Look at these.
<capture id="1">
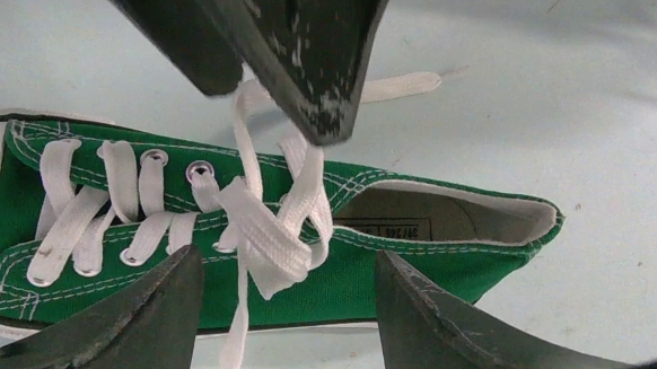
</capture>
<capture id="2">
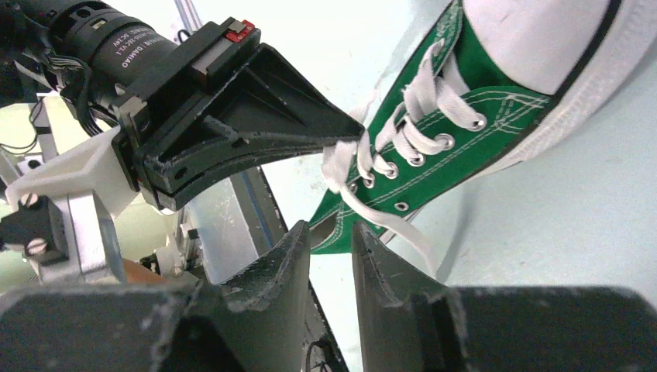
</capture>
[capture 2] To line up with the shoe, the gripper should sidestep right.
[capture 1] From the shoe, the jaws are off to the right as seen in the photo.
